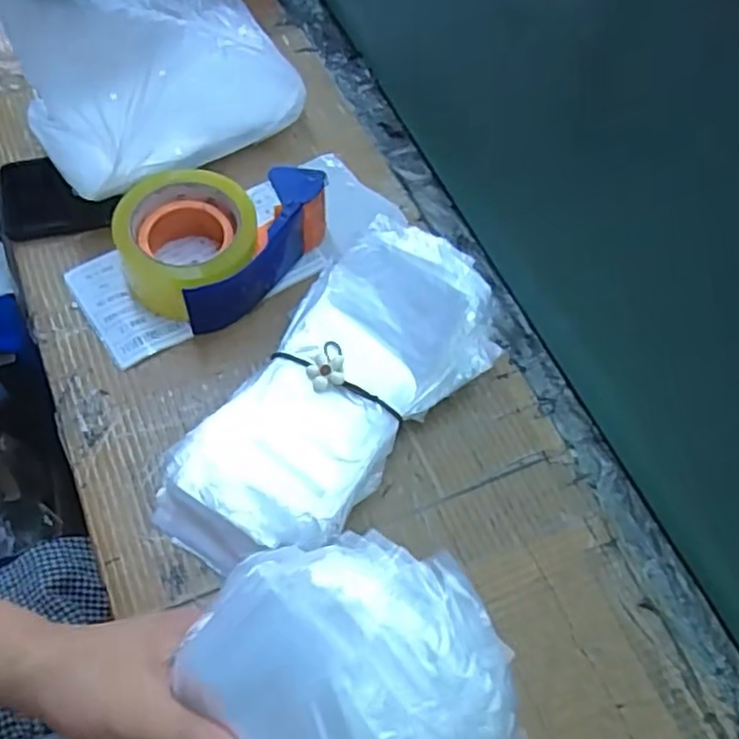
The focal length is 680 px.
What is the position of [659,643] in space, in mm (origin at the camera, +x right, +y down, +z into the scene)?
(181, 172, 429)

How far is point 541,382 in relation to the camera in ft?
1.70

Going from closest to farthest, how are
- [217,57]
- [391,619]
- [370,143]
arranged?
[391,619], [217,57], [370,143]

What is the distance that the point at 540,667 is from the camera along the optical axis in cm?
41.3

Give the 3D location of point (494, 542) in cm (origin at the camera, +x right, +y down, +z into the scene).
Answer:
(8.3, 11.6, 45.3)

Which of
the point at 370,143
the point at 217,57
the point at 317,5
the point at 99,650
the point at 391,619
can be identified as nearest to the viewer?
the point at 391,619

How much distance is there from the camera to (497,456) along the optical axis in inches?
19.03

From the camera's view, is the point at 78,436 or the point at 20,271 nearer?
the point at 78,436

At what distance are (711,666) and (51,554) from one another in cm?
46.1

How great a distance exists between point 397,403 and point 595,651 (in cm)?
19.9

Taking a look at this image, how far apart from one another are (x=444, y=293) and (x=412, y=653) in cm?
26.2

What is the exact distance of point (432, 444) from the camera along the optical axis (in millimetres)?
481

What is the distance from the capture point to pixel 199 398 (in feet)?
1.58

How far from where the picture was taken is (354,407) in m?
0.45

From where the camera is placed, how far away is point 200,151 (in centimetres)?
55.5

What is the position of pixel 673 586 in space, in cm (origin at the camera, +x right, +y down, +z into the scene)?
(19.9, 14.3, 45.2)

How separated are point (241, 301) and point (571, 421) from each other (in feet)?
0.85

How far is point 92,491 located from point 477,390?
0.28 m

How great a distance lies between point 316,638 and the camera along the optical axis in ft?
0.87

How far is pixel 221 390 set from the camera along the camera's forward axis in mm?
486

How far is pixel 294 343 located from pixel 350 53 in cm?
35.6

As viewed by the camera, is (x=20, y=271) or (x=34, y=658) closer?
(x=34, y=658)
